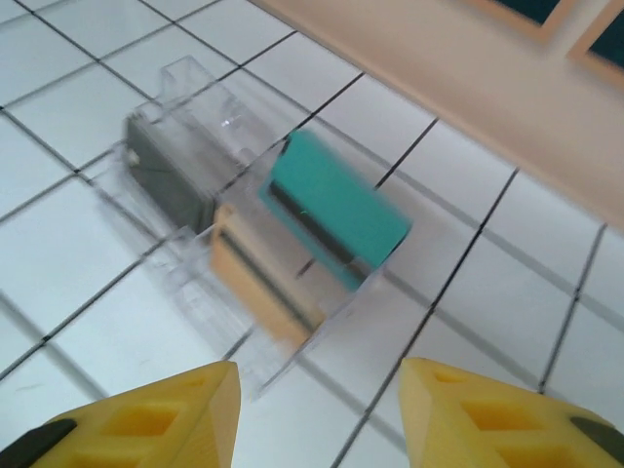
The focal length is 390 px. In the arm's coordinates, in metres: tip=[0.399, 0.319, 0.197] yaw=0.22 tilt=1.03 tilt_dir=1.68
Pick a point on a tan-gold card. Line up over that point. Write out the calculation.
Tan-gold card: at (258, 283)
Spot straight below the gripper: (271, 442)
Gap right in the image: about -0.016 m
Gap up in the image: about 0.080 m
Image right, in the arm's axes = (cos(yaw), sin(yaw)) = (cos(0.22), sin(0.22)) = (0.976, 0.218)
Image up, in the arm's axes = (-sin(yaw), cos(yaw)) = (-0.218, 0.976)
Move = gap right * image right + gap up * image up = -0.016 * (0.976, 0.218) + 0.080 * (-0.218, 0.976) = (-0.033, 0.075) m
Target = tip + move = (0.399, 0.319) + (-0.033, 0.075) = (0.366, 0.394) m
Distance to move = sqrt((-0.033)^2 + 0.075^2) = 0.082 m
Lined up to begin with (within 0.02 m)? 0.082 >= 0.02, so no
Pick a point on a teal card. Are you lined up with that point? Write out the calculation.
Teal card: at (331, 210)
Spot straight below the gripper: (271, 442)
Gap right in the image: about 0.023 m
Gap up in the image: about 0.111 m
Image right, in the arm's axes = (cos(yaw), sin(yaw)) = (cos(0.22), sin(0.22)) = (0.976, 0.218)
Image up, in the arm's axes = (-sin(yaw), cos(yaw)) = (-0.218, 0.976)
Move = gap right * image right + gap up * image up = 0.023 * (0.976, 0.218) + 0.111 * (-0.218, 0.976) = (-0.002, 0.113) m
Target = tip + move = (0.399, 0.319) + (-0.002, 0.113) = (0.397, 0.432) m
Distance to move = sqrt((-0.002)^2 + 0.113^2) = 0.113 m
Lined up (within 0.02 m)? 0.113 >= 0.02, so no
